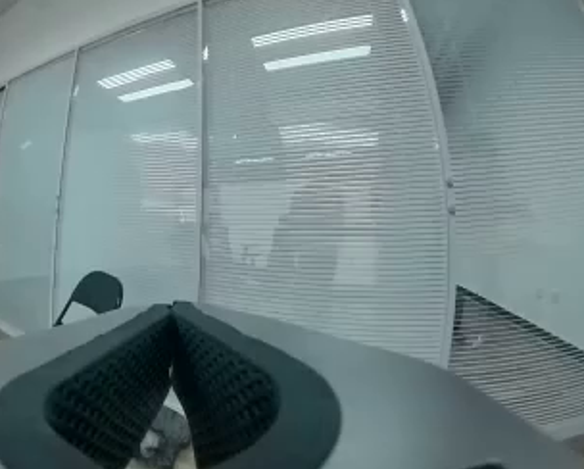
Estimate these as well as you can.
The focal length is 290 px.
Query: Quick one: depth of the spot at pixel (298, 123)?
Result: 1.373 m
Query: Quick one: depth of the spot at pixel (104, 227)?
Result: 1.558 m
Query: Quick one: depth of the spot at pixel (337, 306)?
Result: 1.385 m
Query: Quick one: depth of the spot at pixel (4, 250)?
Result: 1.740 m
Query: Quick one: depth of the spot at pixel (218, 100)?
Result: 1.424 m
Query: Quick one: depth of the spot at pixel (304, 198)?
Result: 1.386 m
